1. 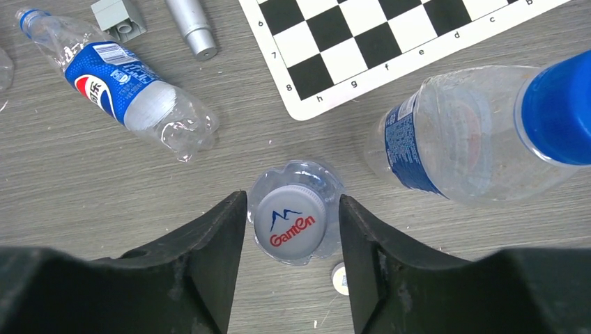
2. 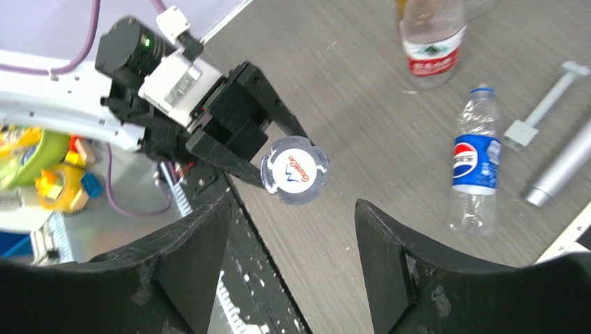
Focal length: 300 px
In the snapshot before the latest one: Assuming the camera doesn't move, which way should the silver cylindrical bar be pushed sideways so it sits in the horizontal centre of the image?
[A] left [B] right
B
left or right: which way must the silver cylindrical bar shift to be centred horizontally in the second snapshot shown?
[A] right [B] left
B
